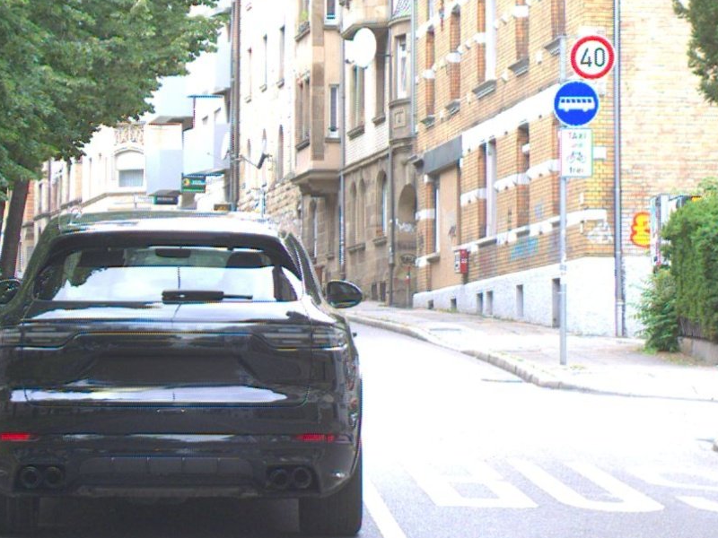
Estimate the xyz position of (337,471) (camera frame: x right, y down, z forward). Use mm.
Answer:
(-105, 951, 14541)

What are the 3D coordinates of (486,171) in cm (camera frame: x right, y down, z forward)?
(281, -213, 6800)

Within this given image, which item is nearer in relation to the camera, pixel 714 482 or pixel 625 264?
pixel 714 482

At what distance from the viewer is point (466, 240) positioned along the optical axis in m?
71.6

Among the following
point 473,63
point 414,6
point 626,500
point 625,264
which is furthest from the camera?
point 414,6

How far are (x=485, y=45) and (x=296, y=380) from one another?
54.0m

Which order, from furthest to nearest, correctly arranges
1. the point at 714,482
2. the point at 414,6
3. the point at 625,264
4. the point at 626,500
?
the point at 414,6
the point at 625,264
the point at 714,482
the point at 626,500

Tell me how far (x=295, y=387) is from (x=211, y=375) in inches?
15.9

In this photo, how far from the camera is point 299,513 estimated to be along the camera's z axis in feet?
49.3

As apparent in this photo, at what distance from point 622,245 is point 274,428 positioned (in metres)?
39.3

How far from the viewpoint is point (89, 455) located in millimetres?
14379

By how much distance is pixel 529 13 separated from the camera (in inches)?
2428

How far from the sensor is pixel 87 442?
14422 millimetres

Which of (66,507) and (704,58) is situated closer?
(66,507)

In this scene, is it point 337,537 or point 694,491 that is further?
point 694,491

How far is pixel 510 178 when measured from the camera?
64.5 meters

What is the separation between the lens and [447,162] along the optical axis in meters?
72.2

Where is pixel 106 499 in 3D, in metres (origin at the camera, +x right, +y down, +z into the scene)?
(-1.20, 1.09, 14.56)

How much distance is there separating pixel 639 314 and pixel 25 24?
1844cm

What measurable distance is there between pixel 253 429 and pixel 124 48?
97.8 feet

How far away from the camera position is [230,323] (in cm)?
1450

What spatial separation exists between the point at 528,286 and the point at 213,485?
47.5 m

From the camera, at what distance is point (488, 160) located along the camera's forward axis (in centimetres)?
6640
